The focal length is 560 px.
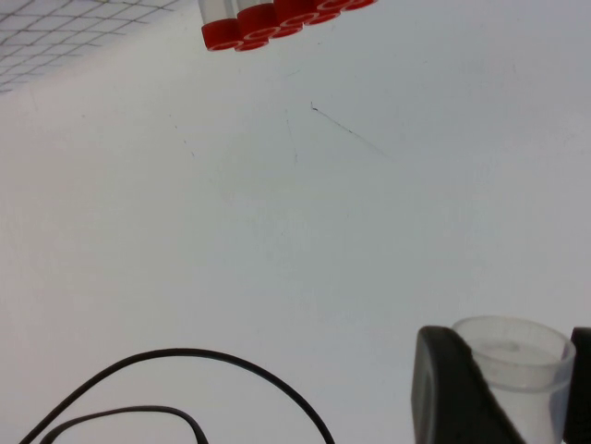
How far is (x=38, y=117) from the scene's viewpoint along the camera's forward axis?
0.94m

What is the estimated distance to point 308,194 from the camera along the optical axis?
66.6cm

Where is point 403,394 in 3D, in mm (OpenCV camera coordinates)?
(122, 193, 656)

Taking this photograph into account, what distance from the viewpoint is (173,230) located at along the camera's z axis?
820mm

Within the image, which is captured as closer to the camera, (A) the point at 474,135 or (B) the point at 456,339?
(B) the point at 456,339

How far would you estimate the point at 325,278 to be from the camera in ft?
2.23

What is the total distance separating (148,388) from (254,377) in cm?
24.8

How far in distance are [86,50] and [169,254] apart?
320 mm

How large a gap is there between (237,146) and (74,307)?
507 mm

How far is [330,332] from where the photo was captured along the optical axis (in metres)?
0.70

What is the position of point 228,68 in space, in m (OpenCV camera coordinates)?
(-0.085, -0.195, 0.692)

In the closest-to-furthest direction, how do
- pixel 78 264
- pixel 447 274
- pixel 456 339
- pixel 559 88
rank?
pixel 456 339 → pixel 559 88 → pixel 447 274 → pixel 78 264

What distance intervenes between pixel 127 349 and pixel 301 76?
0.57 m

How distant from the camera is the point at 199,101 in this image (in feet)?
2.40

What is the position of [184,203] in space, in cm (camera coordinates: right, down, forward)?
(-16.0, -3.5, 79.2)

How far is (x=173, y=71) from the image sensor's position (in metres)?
0.74

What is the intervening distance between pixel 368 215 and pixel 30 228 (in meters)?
0.70

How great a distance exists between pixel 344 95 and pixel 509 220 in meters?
0.21

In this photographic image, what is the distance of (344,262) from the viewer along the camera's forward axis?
2.159 feet

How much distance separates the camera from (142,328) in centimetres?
91.5

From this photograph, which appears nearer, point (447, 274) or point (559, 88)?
point (559, 88)

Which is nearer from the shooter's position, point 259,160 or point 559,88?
point 559,88

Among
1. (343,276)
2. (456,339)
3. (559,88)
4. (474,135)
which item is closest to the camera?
(456,339)
